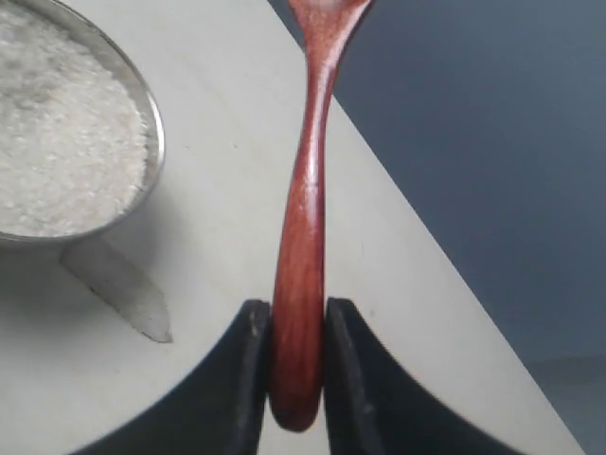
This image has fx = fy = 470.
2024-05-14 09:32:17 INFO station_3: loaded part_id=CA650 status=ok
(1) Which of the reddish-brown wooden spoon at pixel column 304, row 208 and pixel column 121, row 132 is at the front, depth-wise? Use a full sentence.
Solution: Of the reddish-brown wooden spoon at pixel column 304, row 208 and pixel column 121, row 132, the lower depth value goes to the reddish-brown wooden spoon at pixel column 304, row 208.
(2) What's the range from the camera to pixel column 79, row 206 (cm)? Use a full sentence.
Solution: The distance from the camera to pixel column 79, row 206 is 23.0 cm.
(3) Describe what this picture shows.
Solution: A dark gripper holds a glossy reddish-brown spoon by its handle above a pale surface, with part of a round metal container of whitish contents on the left.
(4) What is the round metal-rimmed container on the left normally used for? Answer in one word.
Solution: Holding
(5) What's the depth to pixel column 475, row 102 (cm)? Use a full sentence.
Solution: The distance from the camera to pixel column 475, row 102 is 77.0 cm.
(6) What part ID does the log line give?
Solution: CA650
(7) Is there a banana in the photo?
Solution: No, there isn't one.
